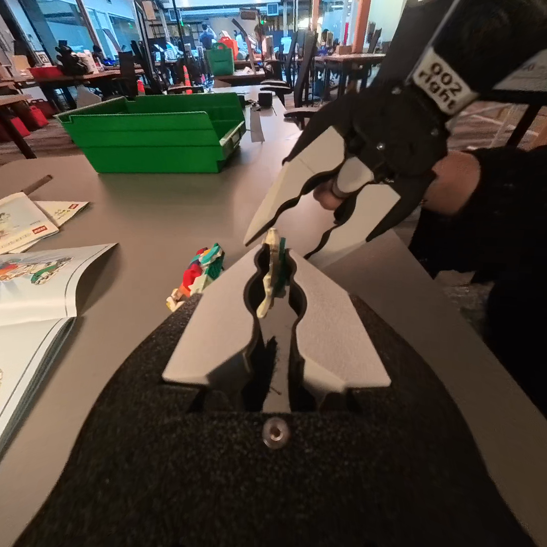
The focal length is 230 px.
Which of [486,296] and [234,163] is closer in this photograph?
[486,296]

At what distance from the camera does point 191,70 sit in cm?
421.3

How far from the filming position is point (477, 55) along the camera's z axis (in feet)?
0.377

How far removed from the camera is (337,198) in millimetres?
207

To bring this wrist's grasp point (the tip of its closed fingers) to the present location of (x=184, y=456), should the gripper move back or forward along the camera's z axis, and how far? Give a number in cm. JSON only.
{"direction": "back", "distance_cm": 10.6}

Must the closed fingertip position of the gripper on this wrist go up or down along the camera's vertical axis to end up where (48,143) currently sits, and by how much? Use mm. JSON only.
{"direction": "up", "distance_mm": 1943}

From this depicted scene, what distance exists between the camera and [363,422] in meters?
0.052

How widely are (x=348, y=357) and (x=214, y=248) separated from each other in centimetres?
16.7

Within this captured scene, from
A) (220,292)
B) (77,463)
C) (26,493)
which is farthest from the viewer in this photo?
(26,493)

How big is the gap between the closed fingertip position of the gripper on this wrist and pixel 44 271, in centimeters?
23.9

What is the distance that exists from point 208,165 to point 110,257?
257 millimetres

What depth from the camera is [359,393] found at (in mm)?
61

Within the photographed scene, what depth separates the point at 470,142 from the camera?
285.1cm

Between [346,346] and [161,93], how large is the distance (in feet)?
7.458

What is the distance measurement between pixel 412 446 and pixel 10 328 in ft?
0.975

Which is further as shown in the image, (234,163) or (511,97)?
(511,97)

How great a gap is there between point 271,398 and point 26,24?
7.622 meters

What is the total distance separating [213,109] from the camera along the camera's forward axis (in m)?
0.535

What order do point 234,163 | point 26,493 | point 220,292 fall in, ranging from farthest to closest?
point 234,163
point 26,493
point 220,292

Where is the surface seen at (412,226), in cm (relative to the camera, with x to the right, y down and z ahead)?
(31.0, -10.4, 51.0)

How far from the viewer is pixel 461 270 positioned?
0.913ft

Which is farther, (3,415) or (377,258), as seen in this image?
(377,258)

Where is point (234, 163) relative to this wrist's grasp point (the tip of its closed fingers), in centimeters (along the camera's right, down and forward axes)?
(-8.3, -22.1, 33.8)

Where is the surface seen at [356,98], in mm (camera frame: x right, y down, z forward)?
(58, -122, 160)

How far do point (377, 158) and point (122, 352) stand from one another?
9.68 inches

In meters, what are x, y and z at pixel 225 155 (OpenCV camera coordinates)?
(-0.089, -0.219, 0.427)

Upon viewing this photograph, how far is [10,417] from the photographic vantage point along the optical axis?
15.0 cm
